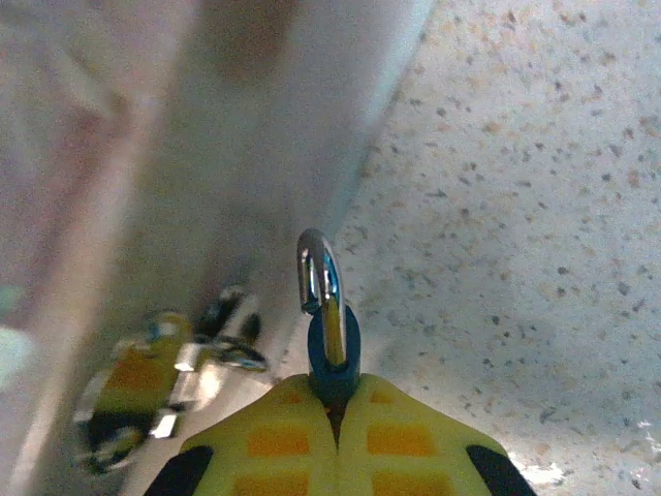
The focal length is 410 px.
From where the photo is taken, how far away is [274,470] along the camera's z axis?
0.059m

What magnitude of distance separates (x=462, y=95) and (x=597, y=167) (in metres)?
0.039

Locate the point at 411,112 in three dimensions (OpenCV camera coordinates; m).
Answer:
(0.023, -0.040, 0.115)

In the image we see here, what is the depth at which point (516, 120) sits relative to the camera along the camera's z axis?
0.107m

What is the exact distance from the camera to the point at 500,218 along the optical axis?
109 millimetres

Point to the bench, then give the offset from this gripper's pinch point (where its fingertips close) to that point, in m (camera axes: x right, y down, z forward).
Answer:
[516,207], offset (0.048, -0.047, 0.014)

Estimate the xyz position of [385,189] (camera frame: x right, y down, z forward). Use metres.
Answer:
(0.016, -0.018, 0.117)

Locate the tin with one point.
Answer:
[258,114]

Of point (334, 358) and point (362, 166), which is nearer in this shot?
point (334, 358)

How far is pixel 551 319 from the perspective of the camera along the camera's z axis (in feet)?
0.347

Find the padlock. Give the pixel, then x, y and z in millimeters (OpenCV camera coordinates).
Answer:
(333, 351), at (0, 20, 81)

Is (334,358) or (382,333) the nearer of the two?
(334,358)

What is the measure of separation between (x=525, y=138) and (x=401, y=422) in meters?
0.080

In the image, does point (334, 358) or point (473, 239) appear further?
point (473, 239)

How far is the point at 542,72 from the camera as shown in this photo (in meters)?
0.105

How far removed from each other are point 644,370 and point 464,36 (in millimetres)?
99

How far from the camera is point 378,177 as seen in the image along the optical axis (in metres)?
0.118

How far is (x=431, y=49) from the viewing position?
0.369 ft

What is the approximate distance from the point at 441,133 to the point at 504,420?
81 mm

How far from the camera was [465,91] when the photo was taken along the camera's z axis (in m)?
0.110
